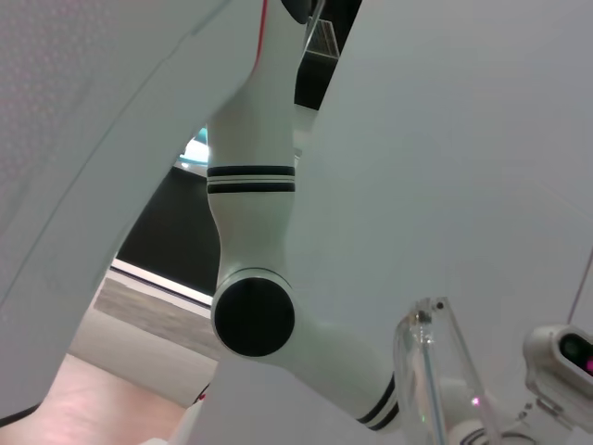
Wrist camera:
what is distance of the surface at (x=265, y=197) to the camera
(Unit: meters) It's about 0.442 m away.
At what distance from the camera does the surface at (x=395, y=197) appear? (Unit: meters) 0.737 m from the camera.
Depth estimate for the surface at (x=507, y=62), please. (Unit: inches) 29.3 in or so.
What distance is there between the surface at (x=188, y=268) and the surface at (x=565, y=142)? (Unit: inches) That's roughly 186.8 in.
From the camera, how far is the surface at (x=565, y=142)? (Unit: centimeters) Roughly 71.1 cm.
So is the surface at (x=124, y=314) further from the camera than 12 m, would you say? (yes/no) no
